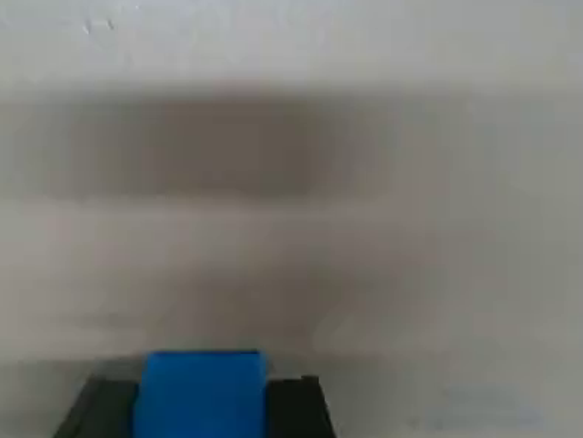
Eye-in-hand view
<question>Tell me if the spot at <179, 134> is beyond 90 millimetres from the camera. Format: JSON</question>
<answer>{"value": true}</answer>
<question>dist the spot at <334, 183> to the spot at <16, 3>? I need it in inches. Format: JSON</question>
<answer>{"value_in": 3.7}</answer>
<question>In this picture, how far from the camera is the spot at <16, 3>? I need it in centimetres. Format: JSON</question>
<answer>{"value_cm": 13.9}</answer>
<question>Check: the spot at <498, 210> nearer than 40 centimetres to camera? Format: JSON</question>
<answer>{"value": true}</answer>
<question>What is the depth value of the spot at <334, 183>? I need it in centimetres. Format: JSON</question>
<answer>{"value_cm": 16.0}</answer>
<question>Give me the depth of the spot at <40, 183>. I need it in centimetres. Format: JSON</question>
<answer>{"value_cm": 15.2}</answer>
